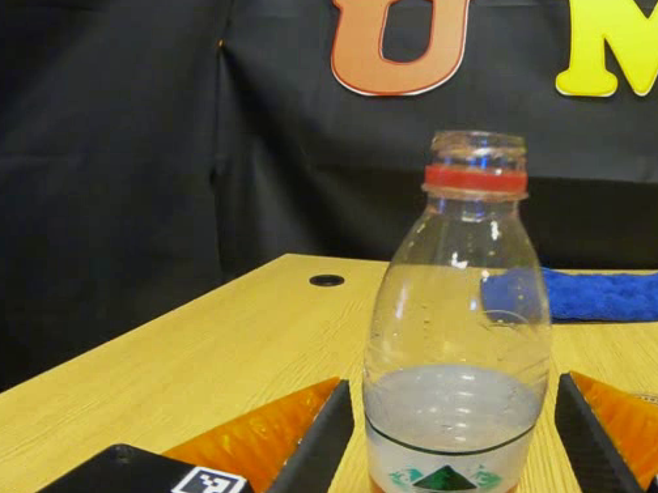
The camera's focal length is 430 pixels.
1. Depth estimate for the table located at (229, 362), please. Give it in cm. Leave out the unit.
36.0
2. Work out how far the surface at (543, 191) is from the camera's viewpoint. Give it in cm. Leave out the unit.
59.4
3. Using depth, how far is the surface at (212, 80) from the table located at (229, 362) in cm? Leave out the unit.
63.7
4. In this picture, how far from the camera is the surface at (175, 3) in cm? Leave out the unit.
65.6
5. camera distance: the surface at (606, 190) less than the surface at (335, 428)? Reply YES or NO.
NO
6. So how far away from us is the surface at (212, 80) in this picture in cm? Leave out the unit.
75.3
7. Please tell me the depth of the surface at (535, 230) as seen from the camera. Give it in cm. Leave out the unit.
62.0
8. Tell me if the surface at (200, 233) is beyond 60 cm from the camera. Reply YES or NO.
YES
